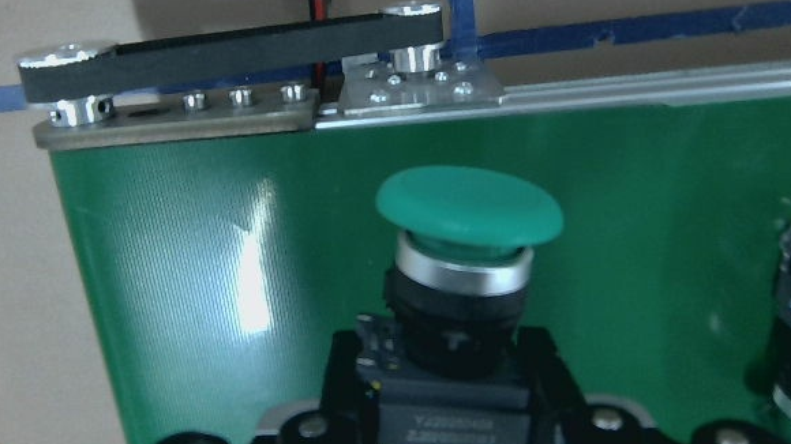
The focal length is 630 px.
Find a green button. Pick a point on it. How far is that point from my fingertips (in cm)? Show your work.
Where the fingertips would meet: pixel (438, 366), depth ≈ 16.0 cm
Green button: pixel (465, 213), depth ≈ 12.6 cm
Ahead = object depth − fingertip depth = 12.6 − 16.0 = -3.4 cm
Right of the fingertips ≈ 0.3 cm
Down from the fingertips ≈ -4.3 cm
Straight-line distance = √(ahead² + right² + down²) = √((-3.4)² + 0.3² + (-4.3)²) = 5.5 cm
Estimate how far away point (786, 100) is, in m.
0.177
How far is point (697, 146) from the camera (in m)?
0.181
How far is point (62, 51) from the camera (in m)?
0.179
